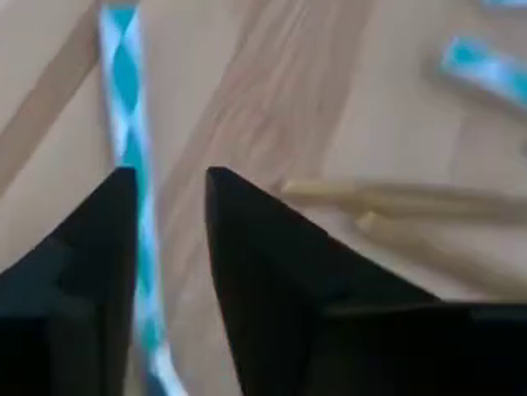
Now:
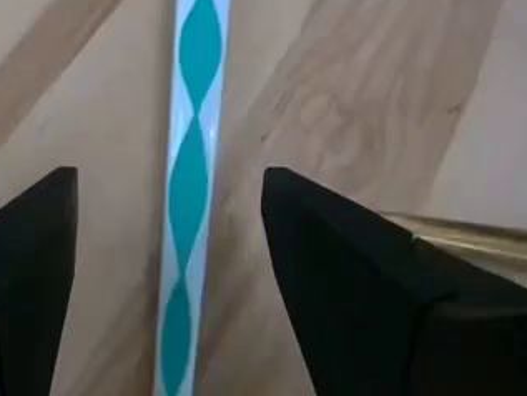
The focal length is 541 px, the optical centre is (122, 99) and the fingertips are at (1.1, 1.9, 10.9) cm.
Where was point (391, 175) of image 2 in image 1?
[299, 154]
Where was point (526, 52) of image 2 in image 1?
[380, 66]
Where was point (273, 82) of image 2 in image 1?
[213, 102]
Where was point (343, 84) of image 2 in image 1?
[261, 98]
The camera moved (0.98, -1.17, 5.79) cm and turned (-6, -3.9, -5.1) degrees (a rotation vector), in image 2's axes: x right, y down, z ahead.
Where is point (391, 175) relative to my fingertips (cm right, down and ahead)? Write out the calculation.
In image 1: (299, 154)
Lens distortion: small
Corrected for the turn = (299, 154) rotated by (6, 3.9, 5.1) degrees = (336, 115)
Disparity in y = 115 − 175 = -60 px
Pixels from centre = 115 − 99 = 16 px
Depth = (focal length × move down − pixels from centre × move ahead) / disparity = (541 × (-1.17) − 16 × 5.79) / (-60) = (-632.97 − 92.64) / (-60) = -725.61 / (-60) = 12.1 cm
Right of the camera = (x − centre x) × depth / focal length = (391 − 122) × 12.1 / 541 = 6.0 cm
Down from the camera = (y − centre y) × depth / focal length = (175 − 99) × 12.1 / 541 = 1.7 cm
Offset = (right, down, depth) − fingertips = (6.0, 1.7, 12.1) − (1.1, 1.9, 10.9) = (4.9, -0.2, 1.2) cm
If I closed now, would that point be between the fingertips? no
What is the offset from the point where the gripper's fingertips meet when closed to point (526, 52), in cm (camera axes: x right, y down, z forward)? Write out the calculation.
In image 1: (380, 66)
Lens distortion: small
Corrected for the turn = (380, 66) rotated by (6, 3.9, 5.1) degrees = (434, 32)
Disparity in x = 434 − 526 = -92 px
Pixels from centre = 434 − 122 = 312 px
Depth = (focal length × move right − pixels from centre × move ahead) / disparity = (541 × 0.98 − 312 × 5.79) / (-92) = (530.18 − 1806.48) / (-92) = -1276.3 / (-92) = 13.9 cm
Right of the camera = (x − centre x) × depth / focal length = (526 − 122) × 13.9 / 541 = 10.4 cm
Down from the camera = (y − centre y) × depth / focal length = (52 − 99) × 13.9 / 541 = -1.2 cm
Offset = (right, down, depth) − fingertips = (10.4, -1.2, 13.9) − (1.1, 1.9, 10.9) = (9.3, -3.1, 3.0) cm
If I closed now, would that point be between the fingertips? no
